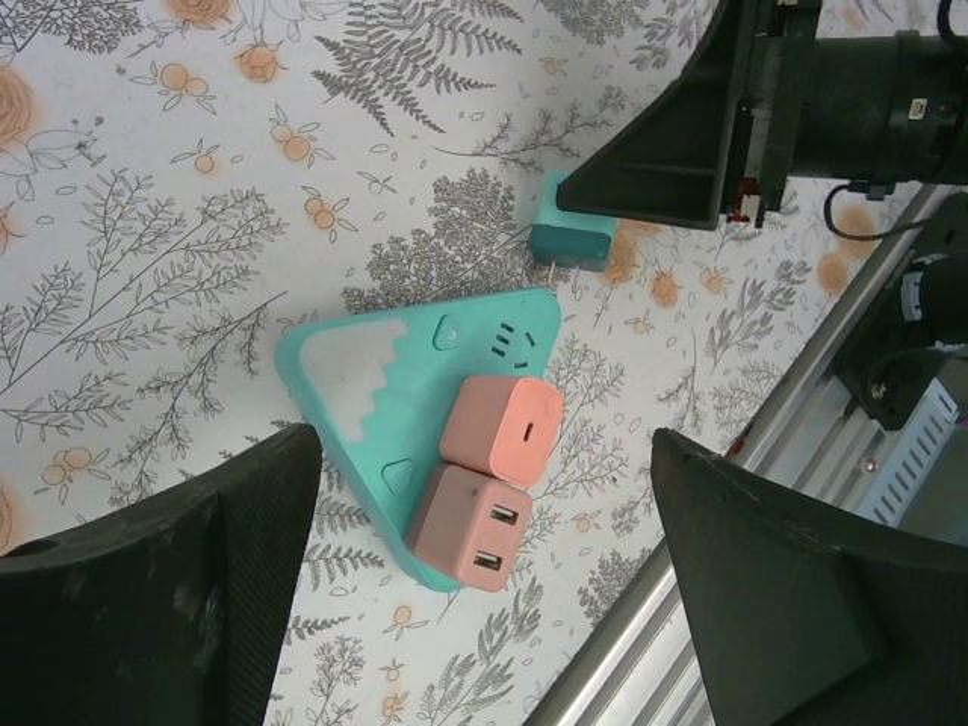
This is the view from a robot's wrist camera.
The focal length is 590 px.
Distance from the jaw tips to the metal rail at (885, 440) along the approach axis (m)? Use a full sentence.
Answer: Along the tool axis, the metal rail at (885, 440) sits beyond the tool tip by 0.145 metres.
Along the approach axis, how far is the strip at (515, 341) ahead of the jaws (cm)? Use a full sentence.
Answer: In the pointing direction, the distance still to close between the jaws and the strip at (515, 341) is 11.2 centimetres.
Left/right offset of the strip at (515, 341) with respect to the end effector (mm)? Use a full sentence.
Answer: To line the gripper up with the strip at (515, 341), it needs to move 15 millimetres to the right.
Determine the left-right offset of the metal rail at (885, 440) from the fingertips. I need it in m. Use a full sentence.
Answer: Centering the tool tip on the metal rail at (885, 440) calls for a sideways translation of 0.281 metres to the right.
